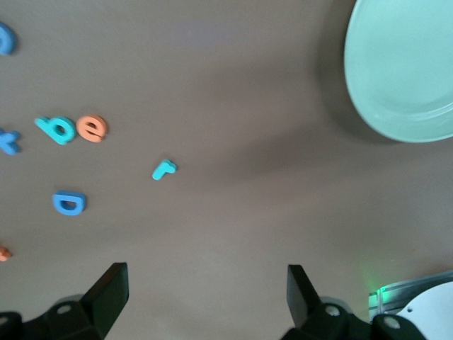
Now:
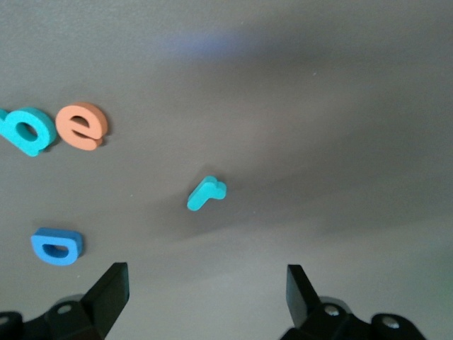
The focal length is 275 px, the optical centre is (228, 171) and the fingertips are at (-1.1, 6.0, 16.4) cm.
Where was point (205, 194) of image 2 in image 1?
[163, 169]
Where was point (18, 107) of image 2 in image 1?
[55, 116]
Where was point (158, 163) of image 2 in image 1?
[135, 150]
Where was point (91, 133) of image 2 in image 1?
[97, 132]
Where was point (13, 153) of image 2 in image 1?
[49, 142]
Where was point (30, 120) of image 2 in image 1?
[61, 124]
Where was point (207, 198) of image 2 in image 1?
[164, 172]
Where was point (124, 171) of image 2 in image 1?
[115, 155]
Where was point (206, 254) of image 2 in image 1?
[164, 209]
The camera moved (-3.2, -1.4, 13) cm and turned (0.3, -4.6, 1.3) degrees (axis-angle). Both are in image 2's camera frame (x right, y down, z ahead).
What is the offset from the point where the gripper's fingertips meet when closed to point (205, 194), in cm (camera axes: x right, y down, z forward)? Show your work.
Match in image 1: (163, 169)
Lens distortion: small
With the camera's turn undone = (163, 169) rotated by (-0.3, 4.6, -1.3) degrees = (186, 172)
Shift in y = 172 − 194 = -22 px
Pixels from centre = 172 − 171 = 1 px
Depth = (focal length × move down − pixels from centre × move ahead) / shift = (275 × (-1.4) − 1 × 13) / (-22) = (-385 − 13) / (-22) = -398 / (-22) = 18.1 cm
Right of the camera = (x − centre x) × depth / focal length = (205 − 228) × 18.1 / 275 = -1.5 cm
Down from the camera = (y − centre y) × depth / focal length = (194 − 171) × 18.1 / 275 = 1.5 cm
From the fingertips = (right, down, depth) − fingertips = (-1.5, 1.5, 18.1) − (-1.1, 6.0, 16.4) = (-0.4, -4.5, 1.7) cm
Between the fingers? no
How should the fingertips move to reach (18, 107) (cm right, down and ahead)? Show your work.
Match in image 1: (55, 116)
Lens distortion: small
With the camera's turn undone = (55, 116) rotated by (-0.3, 4.6, -1.3) degrees = (83, 123)
Shift in x = 83 − 18 = 65 px
Pixels from centre = 83 − 228 = -145 px
Depth = (focal length × move right − pixels from centre × move ahead) / shift = (275 × (-3.2) − (-145) × 13) / 65 = (-880 − (-1885)) / 65 = 1005 / 65 = 15.5 cm
Right of the camera = (x − centre x) × depth / focal length = (18 − 228) × 15.5 / 275 = -11.8 cm
Down from the camera = (y − centre y) × depth / focal length = (107 − 171) × 15.5 / 275 = -3.6 cm
From the fingertips = (right, down, depth) − fingertips = (-11.8, -3.6, 15.5) − (-1.1, 6.0, 16.4) = (-10.7, -9.6, -0.9) cm
Between the fingers? no
